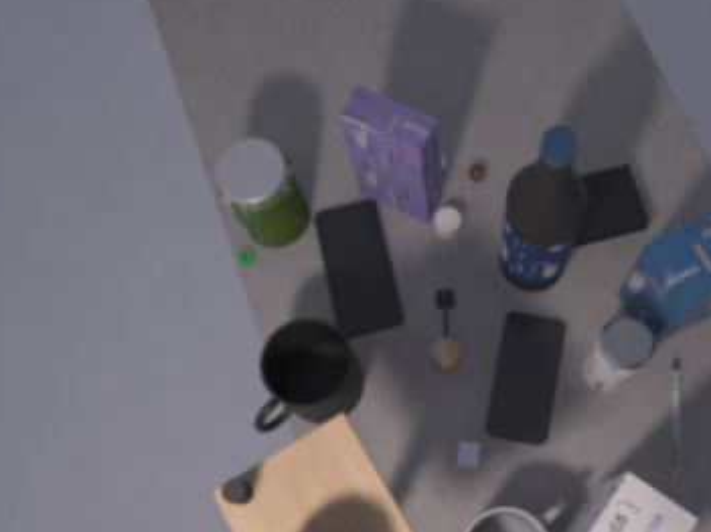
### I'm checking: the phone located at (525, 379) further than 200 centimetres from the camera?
No

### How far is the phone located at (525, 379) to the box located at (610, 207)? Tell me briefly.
It comes to 22 centimetres.

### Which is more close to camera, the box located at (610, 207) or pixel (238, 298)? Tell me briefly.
The box located at (610, 207) is closest.

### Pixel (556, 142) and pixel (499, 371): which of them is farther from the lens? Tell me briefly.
Pixel (499, 371) is further.

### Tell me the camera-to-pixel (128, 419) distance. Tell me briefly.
Around 169 centimetres.

